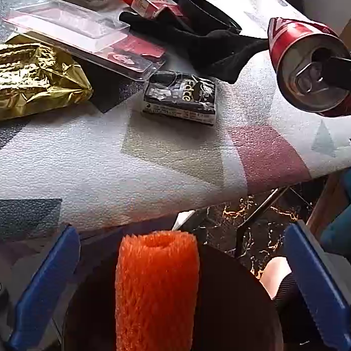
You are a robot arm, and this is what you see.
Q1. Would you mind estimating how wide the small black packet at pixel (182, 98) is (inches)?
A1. 2.5 inches

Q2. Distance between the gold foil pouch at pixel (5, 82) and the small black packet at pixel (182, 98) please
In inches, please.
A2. 6.0 inches

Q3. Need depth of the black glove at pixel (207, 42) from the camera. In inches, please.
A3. 12.6 inches

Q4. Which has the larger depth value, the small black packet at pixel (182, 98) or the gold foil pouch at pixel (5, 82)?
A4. the small black packet

